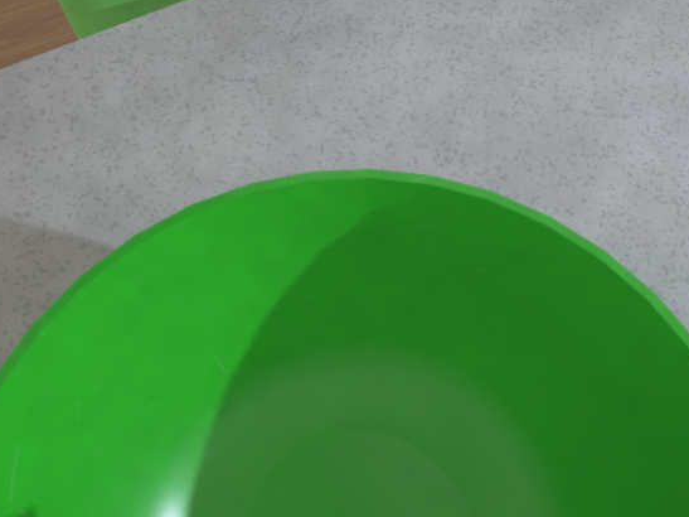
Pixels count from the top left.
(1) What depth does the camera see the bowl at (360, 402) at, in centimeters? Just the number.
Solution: 24.7
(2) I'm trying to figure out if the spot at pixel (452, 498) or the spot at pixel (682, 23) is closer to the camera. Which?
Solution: spot at pixel (452, 498)
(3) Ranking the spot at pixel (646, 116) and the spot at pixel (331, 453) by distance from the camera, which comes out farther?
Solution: spot at pixel (646, 116)
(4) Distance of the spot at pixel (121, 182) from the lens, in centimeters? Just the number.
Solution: 29.4
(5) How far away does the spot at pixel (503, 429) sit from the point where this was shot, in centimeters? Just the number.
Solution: 23.4
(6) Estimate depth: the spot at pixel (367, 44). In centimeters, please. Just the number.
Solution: 32.3
